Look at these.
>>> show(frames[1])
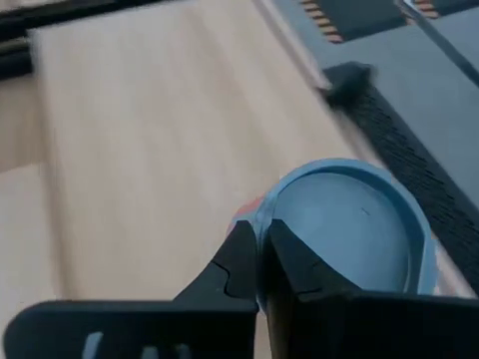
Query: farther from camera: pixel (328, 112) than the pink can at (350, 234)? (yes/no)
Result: Yes
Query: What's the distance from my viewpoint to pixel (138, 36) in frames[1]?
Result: About 25.0 centimeters
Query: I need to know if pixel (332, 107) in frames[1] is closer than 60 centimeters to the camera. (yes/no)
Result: Yes
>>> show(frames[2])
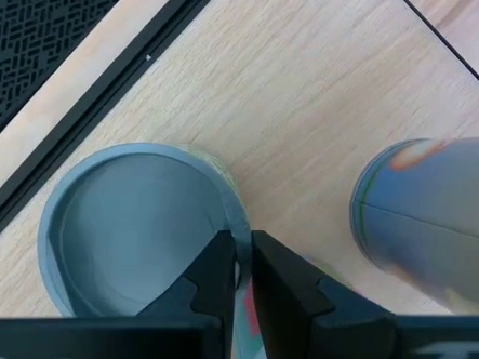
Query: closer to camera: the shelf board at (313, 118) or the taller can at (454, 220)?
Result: The taller can
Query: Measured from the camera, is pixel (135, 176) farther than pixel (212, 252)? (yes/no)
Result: Yes
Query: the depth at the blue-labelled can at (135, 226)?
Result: About 11.6 centimeters
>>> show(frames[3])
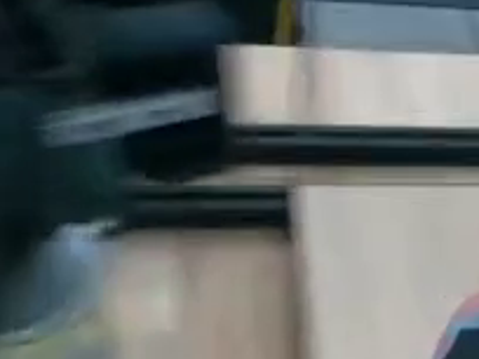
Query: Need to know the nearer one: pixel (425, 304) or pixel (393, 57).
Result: Pixel (425, 304)
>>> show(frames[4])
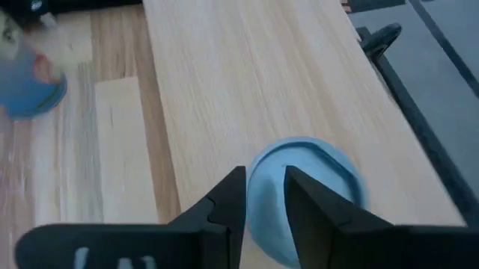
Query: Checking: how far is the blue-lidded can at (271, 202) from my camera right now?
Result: About 13.3 centimeters
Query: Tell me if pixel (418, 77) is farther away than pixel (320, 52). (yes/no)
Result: Yes
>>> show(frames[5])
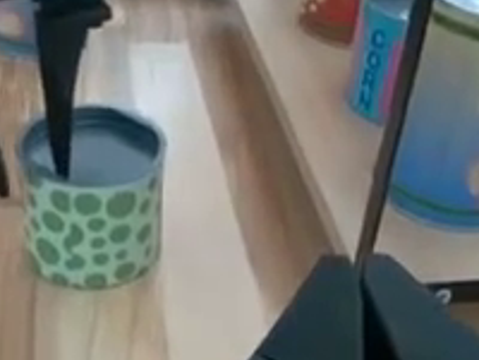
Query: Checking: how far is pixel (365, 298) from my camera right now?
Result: About 8.9 centimeters
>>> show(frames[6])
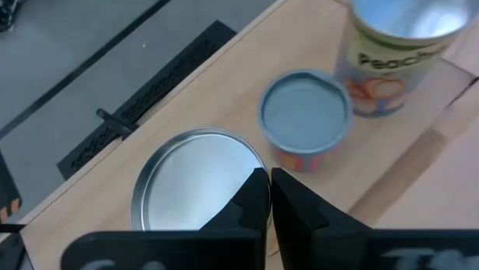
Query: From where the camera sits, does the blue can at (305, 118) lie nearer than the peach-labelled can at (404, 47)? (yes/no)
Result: No
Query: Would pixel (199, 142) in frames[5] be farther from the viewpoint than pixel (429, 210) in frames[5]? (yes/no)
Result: Yes
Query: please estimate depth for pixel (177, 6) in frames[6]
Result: About 159.4 centimeters
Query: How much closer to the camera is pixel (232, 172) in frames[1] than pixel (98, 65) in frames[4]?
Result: 5.1 centimeters
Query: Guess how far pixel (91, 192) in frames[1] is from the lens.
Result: About 18.8 centimeters
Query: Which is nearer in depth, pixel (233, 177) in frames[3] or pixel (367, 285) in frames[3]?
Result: Pixel (367, 285) in frames[3]
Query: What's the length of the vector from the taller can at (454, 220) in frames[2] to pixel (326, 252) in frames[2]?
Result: About 6.7 centimeters
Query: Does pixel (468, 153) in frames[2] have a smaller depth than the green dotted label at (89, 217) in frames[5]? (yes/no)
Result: Yes
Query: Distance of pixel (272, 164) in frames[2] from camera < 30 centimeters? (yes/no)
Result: Yes
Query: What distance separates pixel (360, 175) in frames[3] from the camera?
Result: About 46.6 centimeters
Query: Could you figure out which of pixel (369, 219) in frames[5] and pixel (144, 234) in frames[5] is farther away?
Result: Pixel (144, 234) in frames[5]
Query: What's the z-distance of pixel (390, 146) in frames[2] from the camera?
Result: About 16.9 centimeters
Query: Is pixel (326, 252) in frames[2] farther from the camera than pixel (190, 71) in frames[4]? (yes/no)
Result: No
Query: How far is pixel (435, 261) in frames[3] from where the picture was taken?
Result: About 39.2 centimeters
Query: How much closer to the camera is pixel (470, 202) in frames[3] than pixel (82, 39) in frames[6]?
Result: 124.1 centimeters
